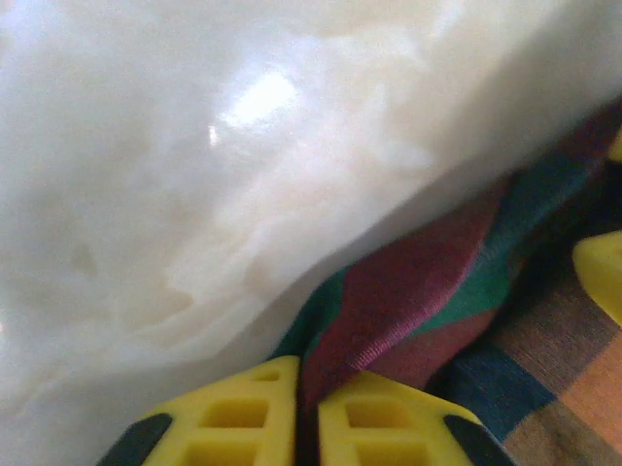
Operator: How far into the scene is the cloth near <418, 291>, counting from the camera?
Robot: 0.083 m
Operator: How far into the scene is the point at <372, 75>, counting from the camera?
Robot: 0.088 m
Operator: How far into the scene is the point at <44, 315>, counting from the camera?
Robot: 0.073 m
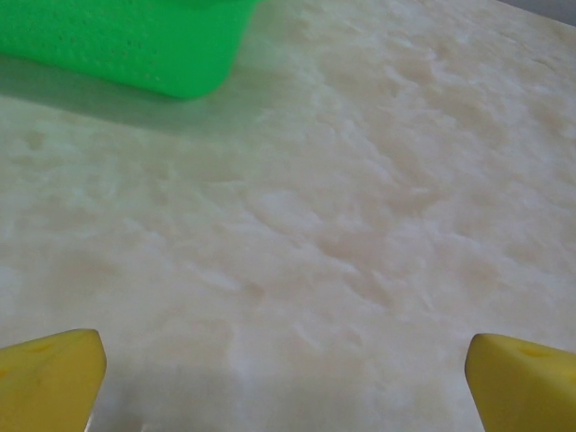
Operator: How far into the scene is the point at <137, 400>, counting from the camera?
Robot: 0.148 m
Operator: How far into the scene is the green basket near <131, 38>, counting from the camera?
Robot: 0.181 m
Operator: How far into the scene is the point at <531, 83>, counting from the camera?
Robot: 0.362 m
